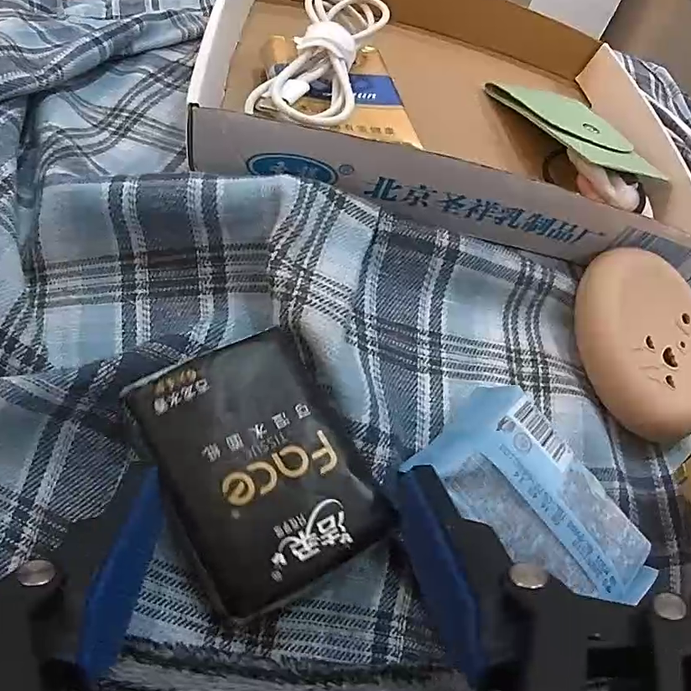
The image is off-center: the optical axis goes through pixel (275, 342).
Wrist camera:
Taking the camera as the origin, where is the pale blue packet? Express it as x, y, z in m along x right, y down, z forward.
Answer: [0.061, 0.034, 0.122]
Determine the 3D coordinates of the black tissue pack in the camera frame, defined as x right, y down, z forward, and express them in m.
Answer: [-0.001, 0.036, 0.113]
